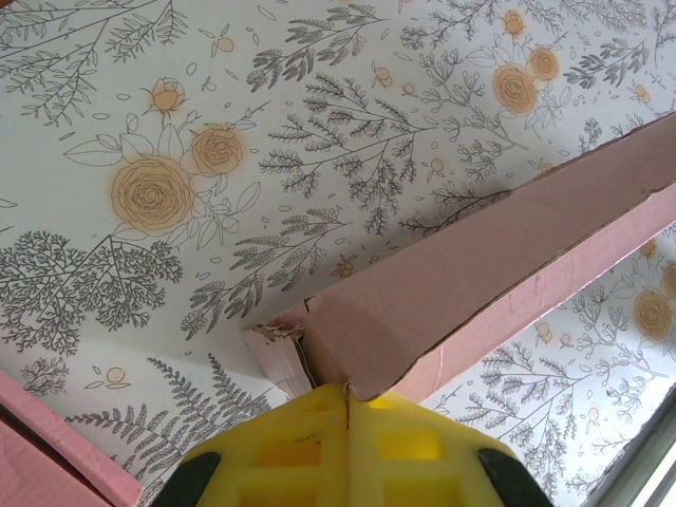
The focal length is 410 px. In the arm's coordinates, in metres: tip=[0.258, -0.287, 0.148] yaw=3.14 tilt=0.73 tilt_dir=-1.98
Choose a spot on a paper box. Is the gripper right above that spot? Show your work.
Paper box: pixel (50, 465)
Spot straight below the gripper: (268, 370)
Gap right in the image ≈ -0.086 m
Gap up in the image ≈ -0.032 m
Image right, in the arm's axes = (cos(yaw), sin(yaw)) = (cos(3.14), sin(3.14)) = (-1.000, 0.002)
Image up, in the arm's axes = (-sin(yaw), cos(yaw)) = (-0.002, -1.000)
Move = gap right × image right + gap up × image up = -0.086 × (-1.000, 0.002) + (-0.032) × (-0.002, -1.000) = (0.086, 0.032) m
Goal = tip + move = (0.258, -0.287) + (0.086, 0.032) = (0.344, -0.255) m
Distance to move = √(0.086² + 0.032²) = 0.092 m
Lined up (within 0.02 m)? 0.092 ≥ 0.02, so no
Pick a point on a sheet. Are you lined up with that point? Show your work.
Sheet: pixel (214, 158)
Spot straight below the gripper: (268, 370)
Gap right in the image ≈ -0.030 m
Gap up in the image ≈ 0.112 m
Image right, in the arm's axes = (cos(yaw), sin(yaw)) = (cos(3.14), sin(3.14)) = (-1.000, 0.002)
Image up, in the arm's axes = (-sin(yaw), cos(yaw)) = (-0.002, -1.000)
Move = gap right × image right + gap up × image up = -0.030 × (-1.000, 0.002) + 0.112 × (-0.002, -1.000) = (0.030, -0.112) m
Goal = tip + move = (0.258, -0.287) + (0.030, -0.112) = (0.288, -0.399) m
Distance to move = √(0.030² + (-0.112)²) = 0.116 m
Lined up (within 0.02 m)? 0.116 ≥ 0.02, so no
